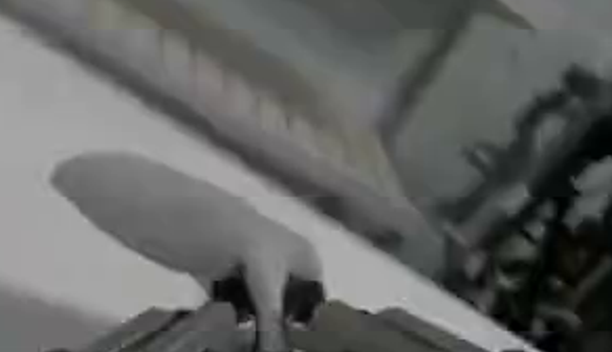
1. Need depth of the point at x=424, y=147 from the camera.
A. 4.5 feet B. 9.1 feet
A. 4.5 feet
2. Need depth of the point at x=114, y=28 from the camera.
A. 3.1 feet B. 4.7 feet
A. 3.1 feet
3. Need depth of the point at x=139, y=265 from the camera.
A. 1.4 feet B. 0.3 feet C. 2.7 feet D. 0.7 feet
A. 1.4 feet
